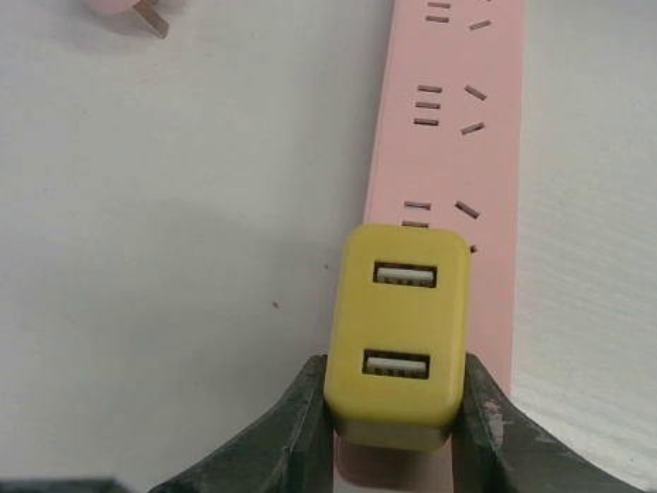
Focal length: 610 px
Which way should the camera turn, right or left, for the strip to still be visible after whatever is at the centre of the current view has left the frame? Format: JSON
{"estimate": "right"}
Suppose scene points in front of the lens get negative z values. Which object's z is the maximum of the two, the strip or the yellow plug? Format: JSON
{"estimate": "the yellow plug"}
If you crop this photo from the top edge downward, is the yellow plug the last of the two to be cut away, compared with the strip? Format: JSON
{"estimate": "yes"}
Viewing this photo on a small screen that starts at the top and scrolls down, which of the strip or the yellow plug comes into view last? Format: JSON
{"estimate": "the yellow plug"}
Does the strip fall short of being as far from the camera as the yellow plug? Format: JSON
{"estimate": "no"}
